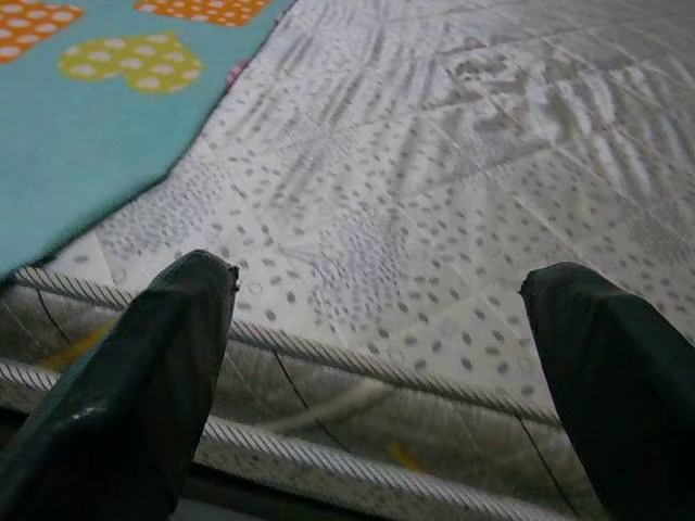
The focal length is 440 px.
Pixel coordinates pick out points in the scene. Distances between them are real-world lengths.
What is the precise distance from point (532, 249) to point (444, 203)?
76 millimetres

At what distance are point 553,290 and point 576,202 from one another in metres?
0.337

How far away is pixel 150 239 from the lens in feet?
0.974

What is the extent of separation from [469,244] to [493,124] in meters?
0.178

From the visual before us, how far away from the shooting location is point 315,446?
0.913ft

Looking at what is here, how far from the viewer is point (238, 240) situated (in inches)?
12.09

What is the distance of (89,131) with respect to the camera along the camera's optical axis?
0.355 meters

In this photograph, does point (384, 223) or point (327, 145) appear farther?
point (327, 145)

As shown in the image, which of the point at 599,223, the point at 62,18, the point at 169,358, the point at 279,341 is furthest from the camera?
the point at 62,18

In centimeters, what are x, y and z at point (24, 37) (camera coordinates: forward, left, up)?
(43.6, 31.8, 21.6)

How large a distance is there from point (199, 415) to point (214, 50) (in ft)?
1.549

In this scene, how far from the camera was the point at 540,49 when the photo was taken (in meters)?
0.579

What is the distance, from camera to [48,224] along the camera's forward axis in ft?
0.938

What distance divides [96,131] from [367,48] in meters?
0.315

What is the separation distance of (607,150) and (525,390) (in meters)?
0.303

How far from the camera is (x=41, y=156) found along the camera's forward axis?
0.327 metres

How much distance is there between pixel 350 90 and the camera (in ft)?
1.484

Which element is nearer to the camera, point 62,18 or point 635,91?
point 62,18

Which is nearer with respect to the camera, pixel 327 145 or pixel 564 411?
pixel 564 411

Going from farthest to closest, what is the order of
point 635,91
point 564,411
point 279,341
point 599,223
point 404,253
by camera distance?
point 635,91 → point 599,223 → point 404,253 → point 279,341 → point 564,411

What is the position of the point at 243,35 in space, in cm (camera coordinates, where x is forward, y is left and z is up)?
(49.6, 11.7, 24.9)

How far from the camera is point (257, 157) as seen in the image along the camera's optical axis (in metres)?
0.367

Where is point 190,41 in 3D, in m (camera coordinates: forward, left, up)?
(0.472, 0.168, 0.231)
